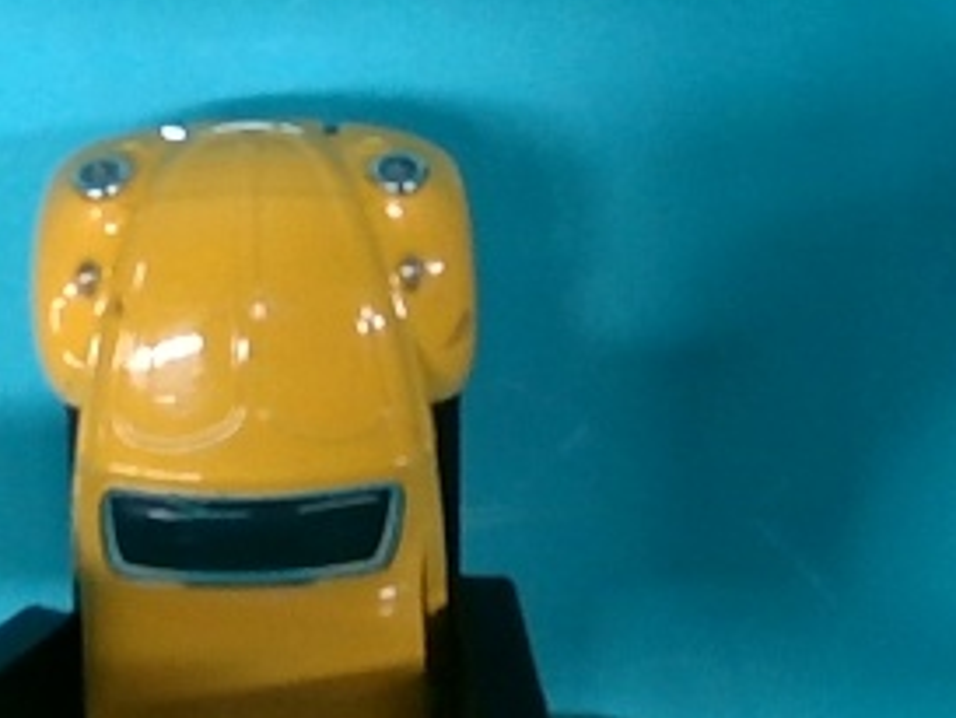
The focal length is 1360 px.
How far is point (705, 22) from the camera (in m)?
0.174
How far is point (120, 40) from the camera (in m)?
0.179
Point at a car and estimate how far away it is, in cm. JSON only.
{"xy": [250, 281], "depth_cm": 13.9}
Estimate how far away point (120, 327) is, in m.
0.140
